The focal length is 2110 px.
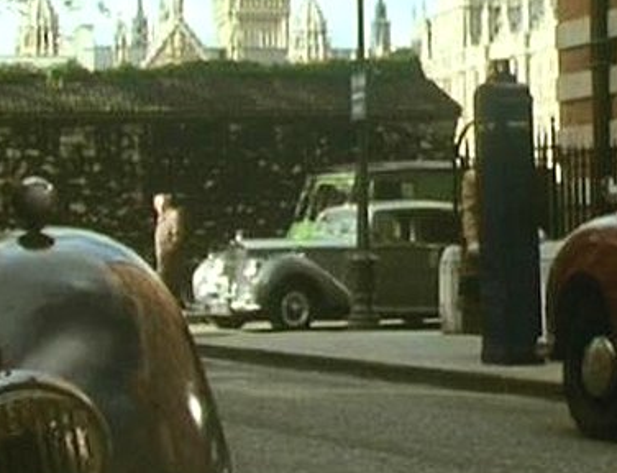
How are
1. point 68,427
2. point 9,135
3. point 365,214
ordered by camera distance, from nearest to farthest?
point 68,427 → point 365,214 → point 9,135

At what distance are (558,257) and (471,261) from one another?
8044 mm

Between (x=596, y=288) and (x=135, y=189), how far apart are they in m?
33.9

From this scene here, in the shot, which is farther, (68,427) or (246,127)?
(246,127)

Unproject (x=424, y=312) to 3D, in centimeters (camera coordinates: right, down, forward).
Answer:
(137, 90, 2510)

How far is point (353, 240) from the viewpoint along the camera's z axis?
25722mm

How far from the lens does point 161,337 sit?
2.84 metres

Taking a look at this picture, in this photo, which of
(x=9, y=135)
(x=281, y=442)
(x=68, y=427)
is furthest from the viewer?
(x=9, y=135)

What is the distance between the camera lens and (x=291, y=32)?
70.1m

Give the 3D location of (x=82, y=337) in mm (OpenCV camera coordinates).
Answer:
(-294, 132, 2753)

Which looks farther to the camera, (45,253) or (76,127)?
(76,127)

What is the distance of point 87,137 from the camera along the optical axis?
42.3m

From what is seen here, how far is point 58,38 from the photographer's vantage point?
44.6m

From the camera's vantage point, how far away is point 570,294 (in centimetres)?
957

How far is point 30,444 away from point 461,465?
590 centimetres

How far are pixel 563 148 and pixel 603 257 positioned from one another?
9.83m

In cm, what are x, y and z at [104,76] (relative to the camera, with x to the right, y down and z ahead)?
(-423, -331, 4360)

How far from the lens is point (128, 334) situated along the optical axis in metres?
2.80

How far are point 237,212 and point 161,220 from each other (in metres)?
18.5

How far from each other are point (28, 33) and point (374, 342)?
24.7m

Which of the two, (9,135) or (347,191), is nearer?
(347,191)

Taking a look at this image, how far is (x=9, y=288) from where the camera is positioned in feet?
9.18

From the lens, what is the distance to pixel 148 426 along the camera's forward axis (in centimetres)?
274
